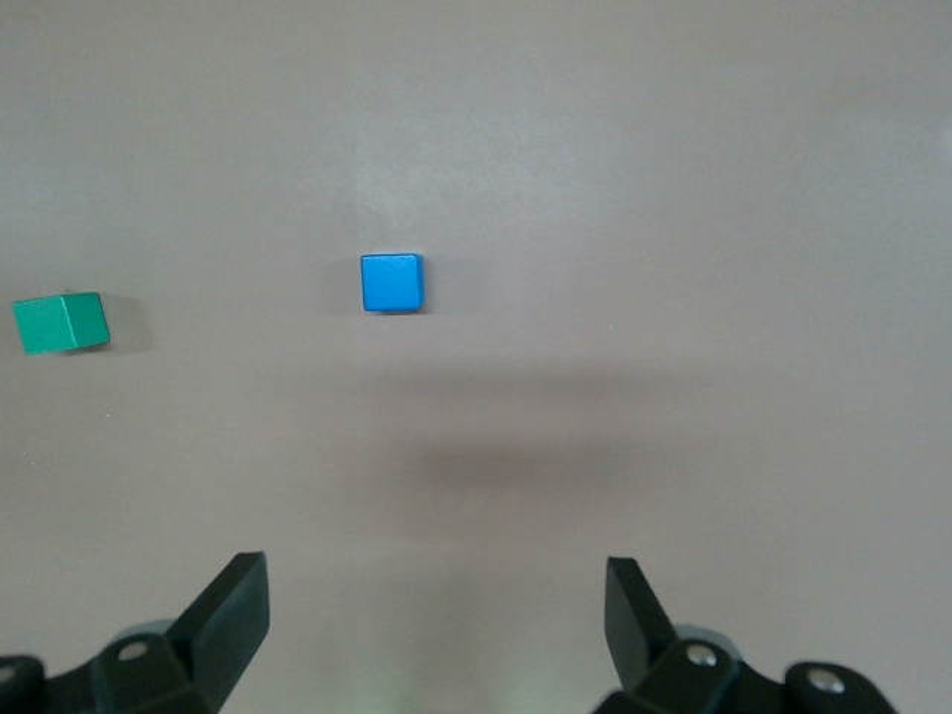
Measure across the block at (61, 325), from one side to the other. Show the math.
Physical size ≈ 5.1 cm
Opposite edges: (56, 295), (65, 350)
Apparent size = sqrt((65 - 56)^2 + (350 - 295)^2) = 56 px
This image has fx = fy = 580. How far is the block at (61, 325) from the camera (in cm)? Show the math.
Distance from the camera = focal length * physical size / apparent size = 580 * 5.1 / 56 = 52.8 cm
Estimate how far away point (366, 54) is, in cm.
52.1
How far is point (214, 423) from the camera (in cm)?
58.2
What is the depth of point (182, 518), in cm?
59.9
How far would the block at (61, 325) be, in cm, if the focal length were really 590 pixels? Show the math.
Distance from the camera = focal length * physical size / apparent size = 590 * 5.1 / 56 = 53.7 cm
